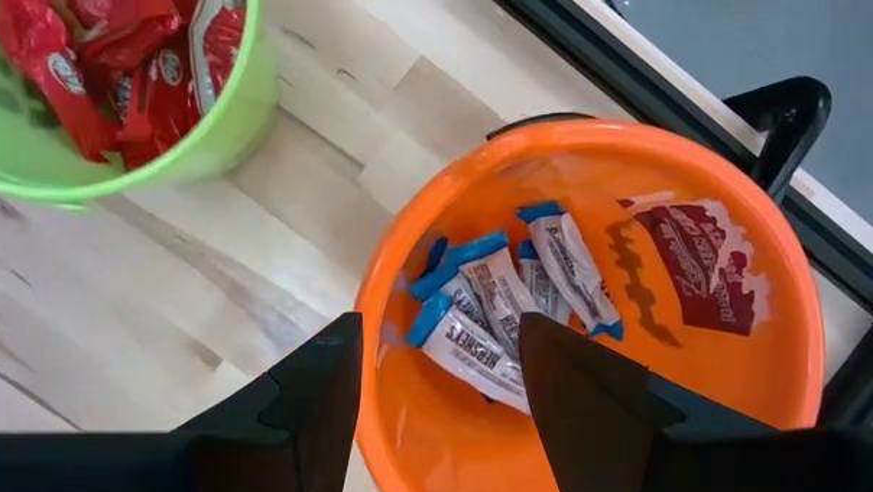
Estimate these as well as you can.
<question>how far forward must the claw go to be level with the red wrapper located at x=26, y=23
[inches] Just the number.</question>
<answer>5.5</answer>
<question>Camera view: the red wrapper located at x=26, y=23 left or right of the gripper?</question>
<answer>left</answer>
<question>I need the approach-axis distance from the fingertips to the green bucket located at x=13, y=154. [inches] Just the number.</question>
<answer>4.1</answer>
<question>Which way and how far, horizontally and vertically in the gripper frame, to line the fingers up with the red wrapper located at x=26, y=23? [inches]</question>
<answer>left 7.2 and up 3.2</answer>
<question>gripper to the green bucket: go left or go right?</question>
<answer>left</answer>
